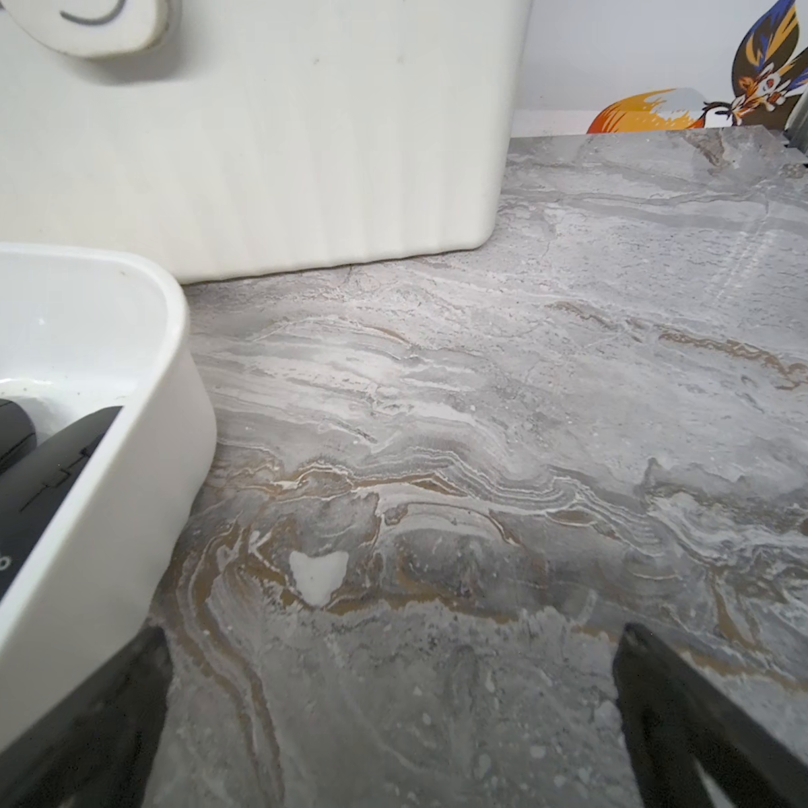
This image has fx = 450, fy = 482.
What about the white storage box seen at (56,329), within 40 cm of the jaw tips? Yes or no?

yes

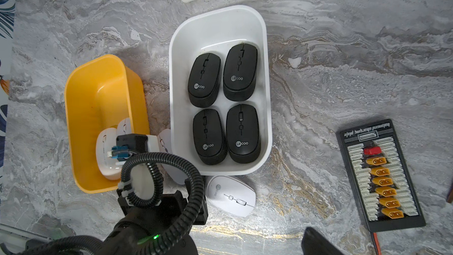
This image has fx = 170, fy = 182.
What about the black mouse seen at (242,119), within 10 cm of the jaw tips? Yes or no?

no

